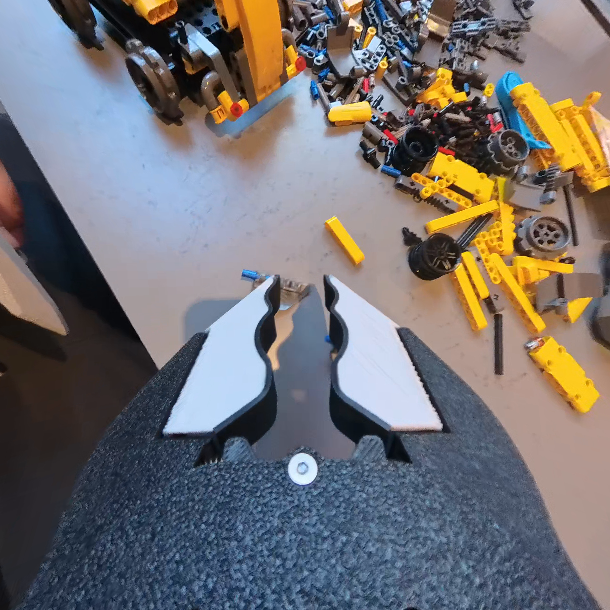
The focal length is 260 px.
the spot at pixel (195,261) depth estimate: 17.4 centimetres
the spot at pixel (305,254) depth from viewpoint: 18.8 centimetres
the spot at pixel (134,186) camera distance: 17.6 centimetres
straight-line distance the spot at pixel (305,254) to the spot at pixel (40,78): 22.0 centimetres
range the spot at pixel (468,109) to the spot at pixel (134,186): 29.0 centimetres
